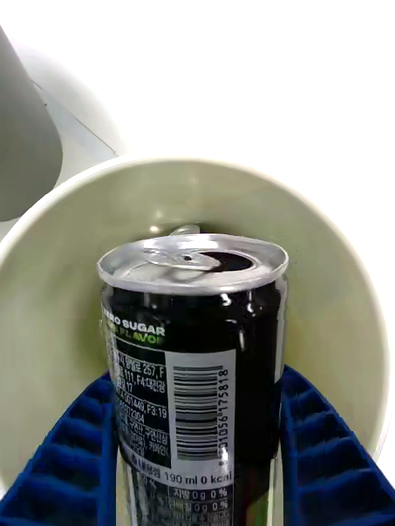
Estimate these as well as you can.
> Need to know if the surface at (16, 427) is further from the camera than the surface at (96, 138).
no
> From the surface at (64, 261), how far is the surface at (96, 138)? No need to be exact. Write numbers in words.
twenty-three centimetres
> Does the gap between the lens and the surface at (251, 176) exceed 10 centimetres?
yes
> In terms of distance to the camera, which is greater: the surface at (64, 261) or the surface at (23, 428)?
the surface at (64, 261)
